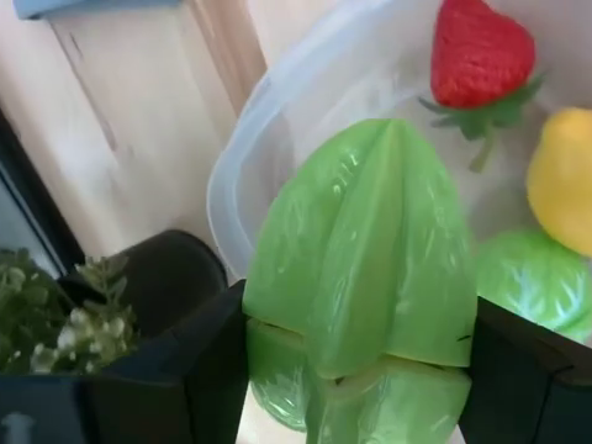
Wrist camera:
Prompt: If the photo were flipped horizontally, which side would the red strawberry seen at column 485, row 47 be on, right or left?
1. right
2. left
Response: 2

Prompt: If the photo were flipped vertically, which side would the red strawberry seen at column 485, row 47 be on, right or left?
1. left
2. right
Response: 2

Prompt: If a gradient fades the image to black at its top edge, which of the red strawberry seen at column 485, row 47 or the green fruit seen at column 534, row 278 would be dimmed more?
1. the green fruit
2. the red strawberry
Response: 2

